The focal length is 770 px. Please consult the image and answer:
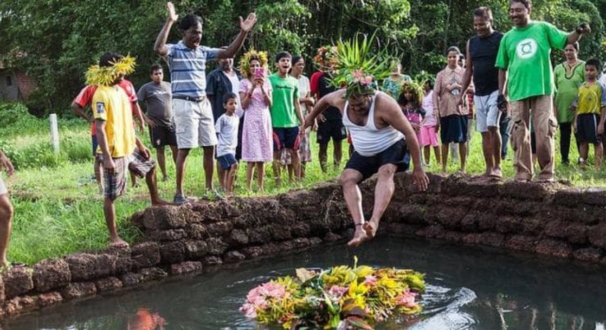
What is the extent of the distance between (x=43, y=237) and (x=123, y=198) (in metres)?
1.54

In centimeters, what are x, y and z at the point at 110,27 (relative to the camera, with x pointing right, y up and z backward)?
(-512, 365, -2047)

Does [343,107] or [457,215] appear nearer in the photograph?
[343,107]

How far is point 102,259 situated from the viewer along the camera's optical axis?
763 cm

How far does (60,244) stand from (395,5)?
11662 mm

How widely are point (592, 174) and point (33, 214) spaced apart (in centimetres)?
685

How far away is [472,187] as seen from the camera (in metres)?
9.30

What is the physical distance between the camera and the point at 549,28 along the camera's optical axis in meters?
8.13

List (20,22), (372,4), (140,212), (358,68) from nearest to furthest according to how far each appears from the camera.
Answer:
(358,68), (140,212), (372,4), (20,22)

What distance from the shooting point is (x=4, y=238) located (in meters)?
6.95

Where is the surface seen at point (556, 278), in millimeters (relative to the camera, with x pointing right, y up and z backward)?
(2490, -1113, -7551)

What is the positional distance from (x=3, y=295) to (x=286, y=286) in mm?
2544

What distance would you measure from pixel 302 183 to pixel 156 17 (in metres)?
8.96

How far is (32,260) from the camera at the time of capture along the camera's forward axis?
7.52 metres

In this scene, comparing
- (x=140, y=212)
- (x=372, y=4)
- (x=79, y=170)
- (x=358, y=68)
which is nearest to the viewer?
(x=358, y=68)

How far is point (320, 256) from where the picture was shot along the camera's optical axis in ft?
29.5

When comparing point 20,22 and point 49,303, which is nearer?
point 49,303

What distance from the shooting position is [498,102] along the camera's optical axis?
871 cm

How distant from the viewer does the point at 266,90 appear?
31.9ft

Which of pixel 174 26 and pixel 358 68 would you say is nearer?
pixel 358 68

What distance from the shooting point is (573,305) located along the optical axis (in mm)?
6672

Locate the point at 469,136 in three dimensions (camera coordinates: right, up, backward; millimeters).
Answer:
(2494, 422, -11500)

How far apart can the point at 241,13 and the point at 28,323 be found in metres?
11.8
